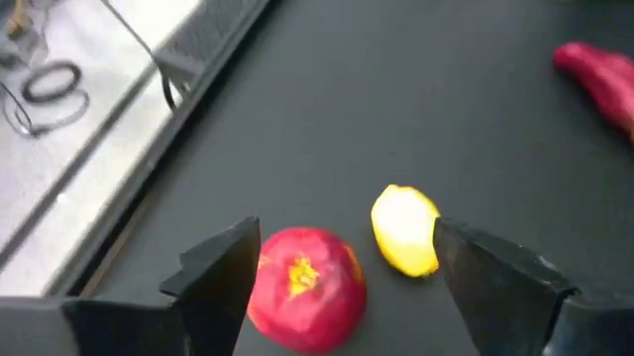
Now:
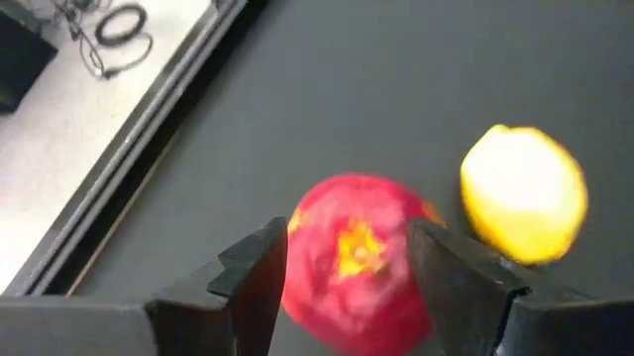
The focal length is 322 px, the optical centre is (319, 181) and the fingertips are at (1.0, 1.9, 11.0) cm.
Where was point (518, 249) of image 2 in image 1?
[408, 267]
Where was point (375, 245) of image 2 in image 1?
[313, 273]
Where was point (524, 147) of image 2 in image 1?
[408, 201]
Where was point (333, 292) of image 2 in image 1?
[287, 305]
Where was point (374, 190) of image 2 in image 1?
[310, 237]
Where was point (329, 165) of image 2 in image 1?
[278, 221]
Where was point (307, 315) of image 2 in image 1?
[273, 326]
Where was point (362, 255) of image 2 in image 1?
[304, 280]
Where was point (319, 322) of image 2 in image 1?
[280, 328]
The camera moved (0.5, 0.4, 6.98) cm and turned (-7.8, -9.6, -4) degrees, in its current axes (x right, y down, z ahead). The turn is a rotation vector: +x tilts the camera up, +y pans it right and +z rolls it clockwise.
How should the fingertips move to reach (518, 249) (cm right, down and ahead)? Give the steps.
In image 1: (408, 267)
Lens distortion: small
Corrected for the turn = (408, 267) rotated by (7.8, 9.6, 4) degrees = (461, 233)
Disparity in x = 461 − 518 = -57 px
Pixels from centre = 461 − 319 = 142 px
Depth = (focal length × move right − pixels from centre × move ahead) ÷ disparity = (322 × 0.5 − 142 × 6.98) ÷ (-57) = (161 − 991.16) ÷ (-57) = -830.16 ÷ (-57) = 14.6 cm
Right of the camera = (x − centre x) × depth ÷ focal length = (518 − 319) × 14.6 ÷ 322 = 9.0 cm
Down from the camera = (y − centre y) × depth ÷ focal length = (249 − 181) × 14.6 ÷ 322 = 3.1 cm
From the fingertips = (right, down, depth) − fingertips = (9.0, 3.1, 14.6) − (1.0, 1.9, 11.0) = (8.0, 1.2, 3.6) cm
Between the fingers? no
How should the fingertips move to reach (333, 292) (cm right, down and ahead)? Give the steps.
In image 1: (287, 305)
Lens distortion: small
Corrected for the turn = (287, 305) rotated by (7.8, 9.6, 4) degrees = (335, 256)
Disparity in y = 256 − 292 = -36 px
Pixels from centre = 256 − 181 = 75 px
Depth = (focal length × move down − pixels from centre × move ahead) ÷ disparity = (322 × 0.4 − 75 × 6.98) ÷ (-36) = (128.8 − 523.5) ÷ (-36) = -394.7 ÷ (-36) = 11.0 cm
Right of the camera = (x − centre x) × depth ÷ focal length = (333 − 319) × 11.0 ÷ 322 = 0.5 cm
Down from the camera = (y − centre y) × depth ÷ focal length = (292 − 181) × 11.0 ÷ 322 = 3.8 cm
From the fingertips = (right, down, depth) − fingertips = (0.5, 3.8, 11.0) − (1.0, 1.9, 11.0) = (-0.5, 1.9, 0.0) cm
Between the fingers? maybe
